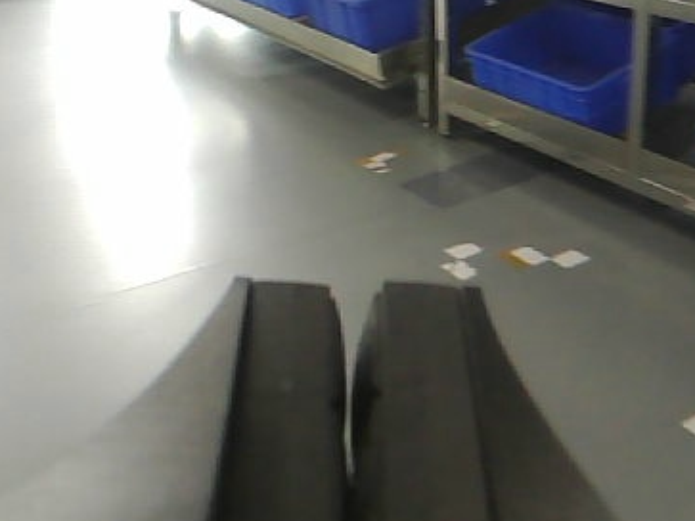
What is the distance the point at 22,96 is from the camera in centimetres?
290.2

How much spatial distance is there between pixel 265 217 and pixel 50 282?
493mm

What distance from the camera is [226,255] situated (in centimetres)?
200.6

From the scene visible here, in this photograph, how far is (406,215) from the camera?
213.6cm

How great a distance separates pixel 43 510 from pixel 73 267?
1982mm

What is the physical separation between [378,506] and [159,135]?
8.530 feet

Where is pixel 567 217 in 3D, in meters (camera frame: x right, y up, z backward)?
(0.486, 0.097, -2.096)

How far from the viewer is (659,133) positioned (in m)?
1.988

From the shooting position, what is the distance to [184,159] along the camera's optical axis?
244.8cm

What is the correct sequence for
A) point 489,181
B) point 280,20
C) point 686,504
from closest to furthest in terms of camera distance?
1. point 686,504
2. point 489,181
3. point 280,20

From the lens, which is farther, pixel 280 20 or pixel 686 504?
pixel 280 20

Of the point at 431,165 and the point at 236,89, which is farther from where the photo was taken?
the point at 236,89

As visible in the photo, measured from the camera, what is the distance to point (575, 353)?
167.0 cm

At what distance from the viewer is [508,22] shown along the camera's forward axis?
2.405 meters

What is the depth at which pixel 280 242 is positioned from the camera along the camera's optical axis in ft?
6.723

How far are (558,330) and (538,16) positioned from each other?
0.963m

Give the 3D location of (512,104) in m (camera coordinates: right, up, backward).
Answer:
(0.393, 0.371, -2.222)

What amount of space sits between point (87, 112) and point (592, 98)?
1.511 metres

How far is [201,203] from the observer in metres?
2.219

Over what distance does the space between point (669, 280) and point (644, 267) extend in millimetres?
61

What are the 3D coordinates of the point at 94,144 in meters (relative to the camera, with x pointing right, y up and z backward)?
(-0.697, 0.318, -2.558)

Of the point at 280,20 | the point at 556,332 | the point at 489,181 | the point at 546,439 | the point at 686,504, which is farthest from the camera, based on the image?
the point at 280,20

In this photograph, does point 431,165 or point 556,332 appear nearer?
point 556,332
